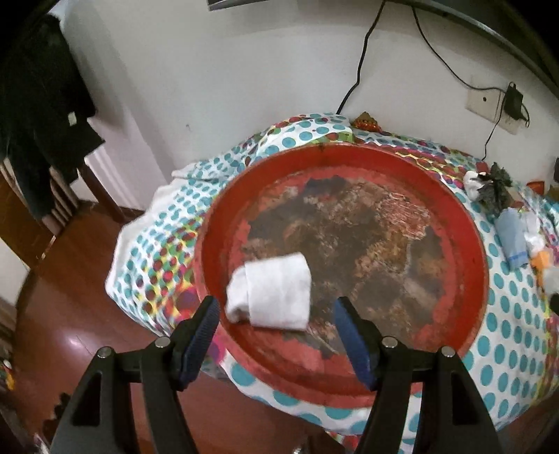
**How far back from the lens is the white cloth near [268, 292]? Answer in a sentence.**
The white cloth near [268, 292] has a depth from the camera of 15.6 cm.

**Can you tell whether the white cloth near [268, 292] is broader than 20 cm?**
No.

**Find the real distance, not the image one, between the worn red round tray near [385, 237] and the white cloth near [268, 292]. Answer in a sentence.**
The worn red round tray near [385, 237] and the white cloth near [268, 292] are 15.5 cm apart.

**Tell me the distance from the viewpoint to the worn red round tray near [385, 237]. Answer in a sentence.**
The camera is separated from the worn red round tray near [385, 237] by 22.6 cm.

